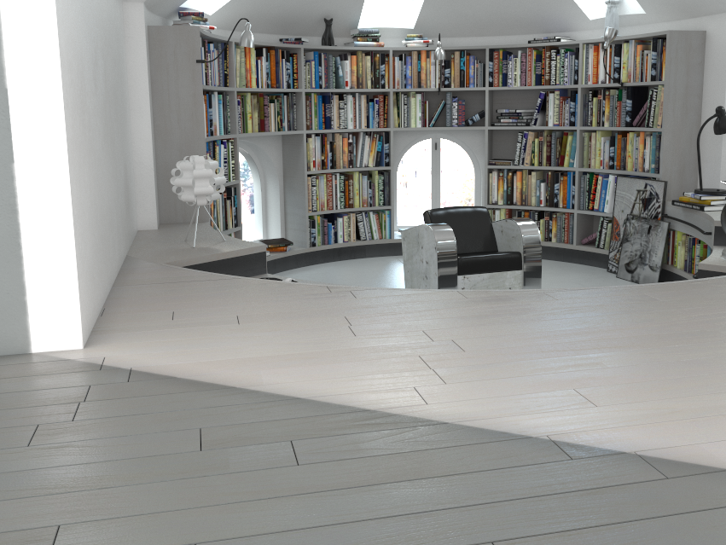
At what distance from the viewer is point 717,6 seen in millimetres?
5723

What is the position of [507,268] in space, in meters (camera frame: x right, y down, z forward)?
(1.03, -0.03, 5.40)

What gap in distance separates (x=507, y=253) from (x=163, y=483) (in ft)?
13.4

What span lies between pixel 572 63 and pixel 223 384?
5.61 meters

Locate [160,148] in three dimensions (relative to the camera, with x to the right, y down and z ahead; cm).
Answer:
(-141, -86, 526)

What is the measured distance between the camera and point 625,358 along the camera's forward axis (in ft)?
7.83

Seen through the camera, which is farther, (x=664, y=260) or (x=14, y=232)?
(x=664, y=260)

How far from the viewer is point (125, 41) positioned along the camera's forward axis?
4.81m

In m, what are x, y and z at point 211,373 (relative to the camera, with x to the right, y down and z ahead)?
(-0.46, 0.31, 2.32)

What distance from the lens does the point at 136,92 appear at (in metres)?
4.89

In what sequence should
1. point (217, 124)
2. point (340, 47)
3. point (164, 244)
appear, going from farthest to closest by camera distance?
point (340, 47)
point (217, 124)
point (164, 244)

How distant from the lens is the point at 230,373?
7.59 feet

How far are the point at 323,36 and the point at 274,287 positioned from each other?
430cm

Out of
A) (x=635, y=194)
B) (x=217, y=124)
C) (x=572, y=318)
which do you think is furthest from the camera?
(x=635, y=194)

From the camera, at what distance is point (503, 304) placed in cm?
305

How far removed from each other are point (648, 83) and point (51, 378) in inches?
214

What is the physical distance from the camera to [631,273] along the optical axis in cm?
637

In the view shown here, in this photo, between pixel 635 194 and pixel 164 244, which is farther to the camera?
pixel 635 194

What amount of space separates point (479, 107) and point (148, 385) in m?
6.01

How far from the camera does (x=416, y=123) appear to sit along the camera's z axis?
293 inches

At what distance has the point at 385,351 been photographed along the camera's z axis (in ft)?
8.18

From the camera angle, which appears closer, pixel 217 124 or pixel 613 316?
pixel 613 316

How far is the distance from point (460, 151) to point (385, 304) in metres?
31.0
